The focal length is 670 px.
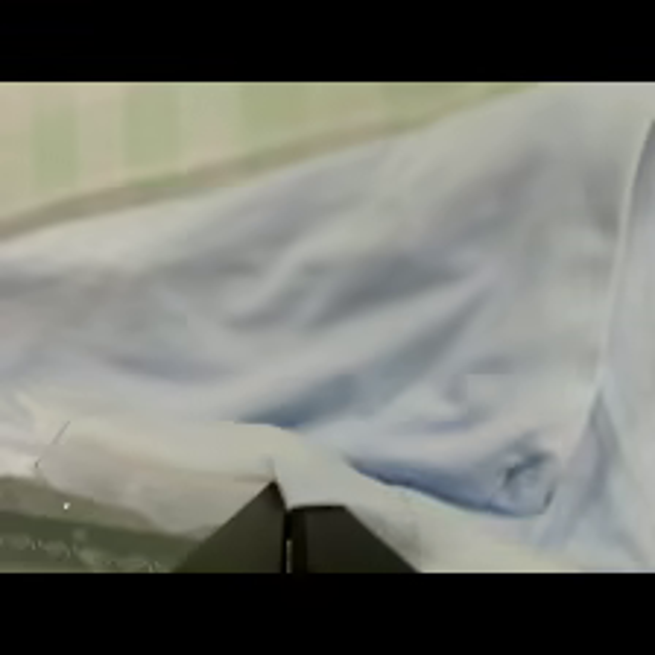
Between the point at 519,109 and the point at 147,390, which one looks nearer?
the point at 519,109

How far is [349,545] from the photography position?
143mm

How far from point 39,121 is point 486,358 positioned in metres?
0.294

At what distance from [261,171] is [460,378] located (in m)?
0.140

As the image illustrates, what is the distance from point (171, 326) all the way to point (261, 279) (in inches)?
2.49

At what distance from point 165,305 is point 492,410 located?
0.182 meters

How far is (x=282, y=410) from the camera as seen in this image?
33.1 centimetres

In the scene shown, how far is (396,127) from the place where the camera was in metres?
0.295

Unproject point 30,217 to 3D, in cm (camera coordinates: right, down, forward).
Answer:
(-15.5, -9.0, 41.1)

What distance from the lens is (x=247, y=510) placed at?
0.166 meters

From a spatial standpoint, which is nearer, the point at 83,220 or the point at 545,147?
the point at 545,147

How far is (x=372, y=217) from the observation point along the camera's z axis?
0.989ft

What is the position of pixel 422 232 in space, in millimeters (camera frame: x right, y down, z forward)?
(60, -57, 289)

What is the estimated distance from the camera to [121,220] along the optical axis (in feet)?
1.235

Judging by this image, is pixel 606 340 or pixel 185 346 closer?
pixel 606 340

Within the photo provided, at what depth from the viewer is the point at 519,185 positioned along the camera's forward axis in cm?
26.7

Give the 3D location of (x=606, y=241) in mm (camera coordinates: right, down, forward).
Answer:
(122, -47, 254)

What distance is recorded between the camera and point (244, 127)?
0.329 metres

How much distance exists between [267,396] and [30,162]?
21.2 cm

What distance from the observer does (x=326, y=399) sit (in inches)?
12.57

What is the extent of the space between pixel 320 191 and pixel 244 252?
0.050 meters
